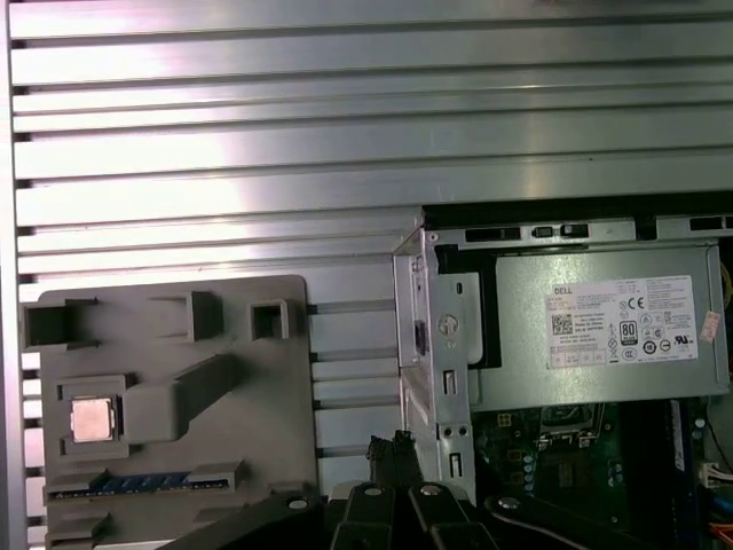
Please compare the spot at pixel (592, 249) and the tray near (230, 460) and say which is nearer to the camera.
The spot at pixel (592, 249).

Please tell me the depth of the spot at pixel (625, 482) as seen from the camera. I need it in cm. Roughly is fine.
37 centimetres.

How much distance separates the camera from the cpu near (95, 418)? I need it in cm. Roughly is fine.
35 centimetres.

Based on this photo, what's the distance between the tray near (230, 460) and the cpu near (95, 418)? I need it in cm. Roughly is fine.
11 centimetres.

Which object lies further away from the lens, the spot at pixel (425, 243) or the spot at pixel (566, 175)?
The spot at pixel (566, 175).

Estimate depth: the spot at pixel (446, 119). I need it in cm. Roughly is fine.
39 centimetres.

